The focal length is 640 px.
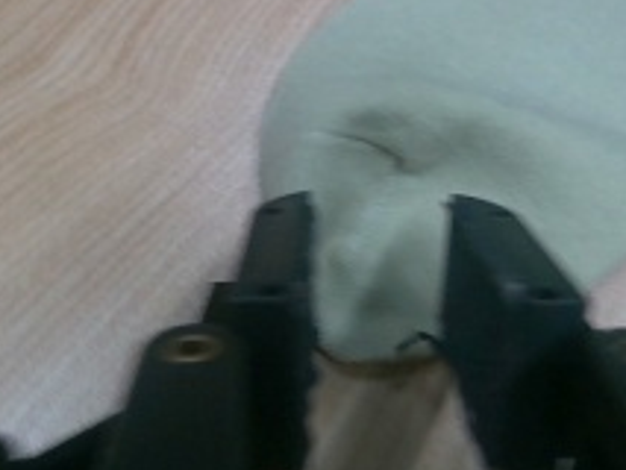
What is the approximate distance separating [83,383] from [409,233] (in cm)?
6.1

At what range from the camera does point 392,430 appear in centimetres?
10.5

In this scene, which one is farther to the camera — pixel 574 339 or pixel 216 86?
pixel 216 86

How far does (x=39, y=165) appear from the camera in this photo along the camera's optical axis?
0.418 ft

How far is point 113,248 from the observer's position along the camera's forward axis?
0.393 feet

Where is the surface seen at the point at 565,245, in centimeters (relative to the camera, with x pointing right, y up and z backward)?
(4.1, -0.2, -10.3)

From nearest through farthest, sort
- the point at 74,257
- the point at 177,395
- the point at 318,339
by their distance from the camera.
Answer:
the point at 177,395 → the point at 318,339 → the point at 74,257

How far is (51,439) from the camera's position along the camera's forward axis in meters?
0.105

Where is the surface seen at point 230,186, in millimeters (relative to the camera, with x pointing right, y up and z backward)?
(-16, 9, -125)

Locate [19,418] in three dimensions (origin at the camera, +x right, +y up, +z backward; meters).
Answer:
(-0.049, -0.031, -0.107)

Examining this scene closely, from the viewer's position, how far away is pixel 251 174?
0.412 feet

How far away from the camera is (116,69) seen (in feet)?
0.451

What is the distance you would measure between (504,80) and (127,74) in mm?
78

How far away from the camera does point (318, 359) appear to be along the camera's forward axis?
0.097 m

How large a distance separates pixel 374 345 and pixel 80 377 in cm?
5.2

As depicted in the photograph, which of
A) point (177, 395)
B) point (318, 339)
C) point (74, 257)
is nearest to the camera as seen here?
point (177, 395)

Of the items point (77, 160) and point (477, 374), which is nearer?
point (477, 374)

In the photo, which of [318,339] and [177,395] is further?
[318,339]

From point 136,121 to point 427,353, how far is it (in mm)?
76

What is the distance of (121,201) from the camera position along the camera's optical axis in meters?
0.124

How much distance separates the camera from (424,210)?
0.337 ft
